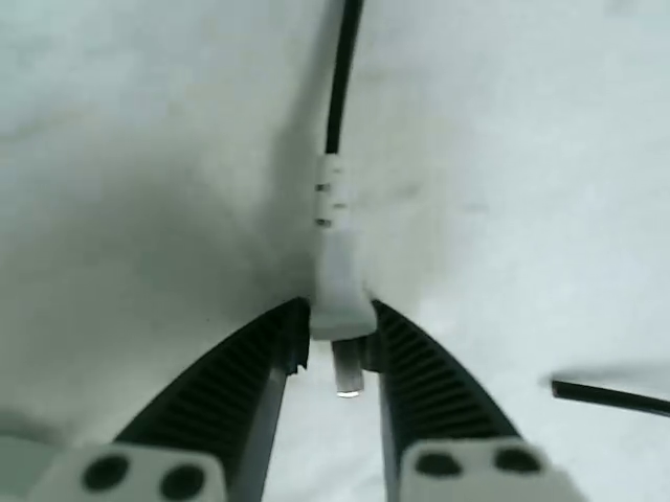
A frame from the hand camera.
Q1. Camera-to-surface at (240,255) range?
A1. ~0.126 metres

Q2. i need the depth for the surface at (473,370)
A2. ~0.141 metres

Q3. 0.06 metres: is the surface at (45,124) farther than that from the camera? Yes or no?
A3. yes

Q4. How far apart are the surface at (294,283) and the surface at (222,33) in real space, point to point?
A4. ~0.065 metres

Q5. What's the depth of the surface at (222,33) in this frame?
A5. ~0.117 metres

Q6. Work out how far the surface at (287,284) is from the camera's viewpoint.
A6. ~0.128 metres

